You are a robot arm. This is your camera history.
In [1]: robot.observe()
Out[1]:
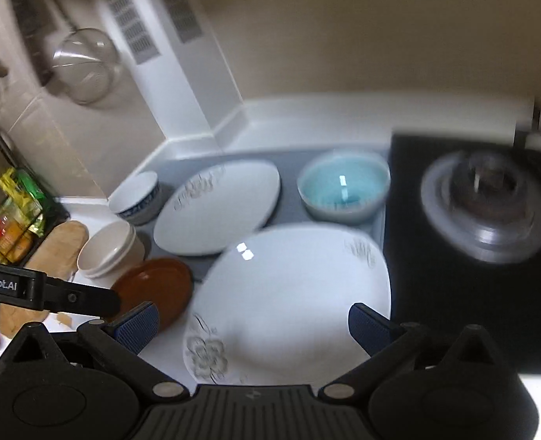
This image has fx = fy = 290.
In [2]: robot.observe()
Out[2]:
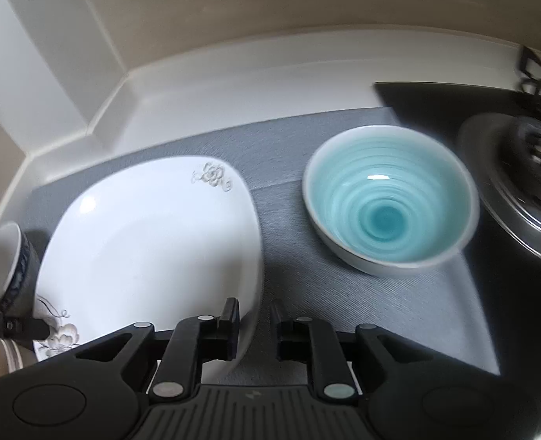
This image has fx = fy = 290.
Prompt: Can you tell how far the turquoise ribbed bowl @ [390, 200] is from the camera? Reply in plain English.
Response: The camera is 23.0cm from the turquoise ribbed bowl @ [390, 200].

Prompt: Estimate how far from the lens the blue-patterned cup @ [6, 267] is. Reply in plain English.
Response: Approximately 20.5cm.

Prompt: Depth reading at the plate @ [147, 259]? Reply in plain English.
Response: 23.7cm from the camera.

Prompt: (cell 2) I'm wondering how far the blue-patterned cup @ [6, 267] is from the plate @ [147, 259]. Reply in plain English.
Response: The distance is about 16.5cm.

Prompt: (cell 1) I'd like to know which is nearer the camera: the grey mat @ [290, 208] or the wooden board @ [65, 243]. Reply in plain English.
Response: Pretty sure it's the grey mat.

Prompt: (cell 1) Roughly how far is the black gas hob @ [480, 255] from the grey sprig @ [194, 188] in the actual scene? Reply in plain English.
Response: Roughly 47.1cm in a straight line.

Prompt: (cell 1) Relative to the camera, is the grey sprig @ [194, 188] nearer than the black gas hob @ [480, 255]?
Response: No.

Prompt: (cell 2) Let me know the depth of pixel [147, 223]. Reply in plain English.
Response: About 25.5cm.

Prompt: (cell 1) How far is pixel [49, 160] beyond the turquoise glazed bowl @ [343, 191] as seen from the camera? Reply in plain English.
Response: That's about 13.5cm.

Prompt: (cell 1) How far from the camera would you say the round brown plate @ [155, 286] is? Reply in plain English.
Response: 39.7cm, roughly.

